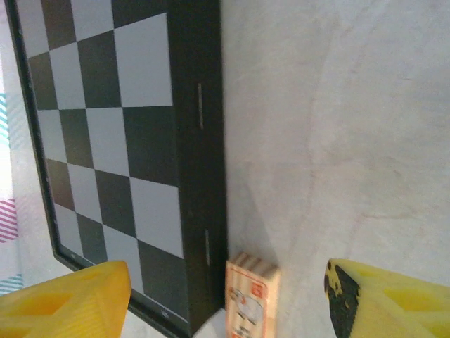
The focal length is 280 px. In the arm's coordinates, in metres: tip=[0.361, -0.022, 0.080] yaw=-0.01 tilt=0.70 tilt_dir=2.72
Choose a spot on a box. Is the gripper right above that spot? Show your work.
Box: pixel (252, 277)
Going straight down, the gripper lands at: (302, 216)
Error right in the picture ~ -0.023 m
Error up in the picture ~ -0.037 m
Picture right, in the arm's axes = (cos(yaw), sin(yaw)) = (cos(-0.01), sin(-0.01)) = (1.000, -0.010)
Picture up, in the arm's axes = (-sin(yaw), cos(yaw)) = (0.010, 1.000)
Move = error right * picture right + error up * picture up = -0.023 * (1.000, -0.010) + (-0.037) * (0.010, 1.000) = (-0.023, -0.037) m
New position = tip + move = (0.361, -0.022) + (-0.023, -0.037) = (0.338, -0.059) m
Length of the move = sqrt((-0.023)**2 + (-0.037)**2) = 0.044 m
Lined up (within 0.02 m)? 0.044 >= 0.02, so no
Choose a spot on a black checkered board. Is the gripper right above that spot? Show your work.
Black checkered board: pixel (97, 53)
Going straight down, the gripper lands at: (302, 216)
Error right in the picture ~ -0.107 m
Error up in the picture ~ 0.089 m
Picture right, in the arm's axes = (cos(yaw), sin(yaw)) = (cos(-0.01), sin(-0.01)) = (1.000, -0.010)
Picture up, in the arm's axes = (-sin(yaw), cos(yaw)) = (0.010, 1.000)
Move = error right * picture right + error up * picture up = -0.107 * (1.000, -0.010) + 0.089 * (0.010, 1.000) = (-0.106, 0.090) m
New position = tip + move = (0.361, -0.022) + (-0.106, 0.090) = (0.255, 0.068) m
Length of the move = sqrt((-0.106)**2 + 0.090**2) = 0.139 m
Lined up (within 0.02 m)? 0.139 >= 0.02, so no
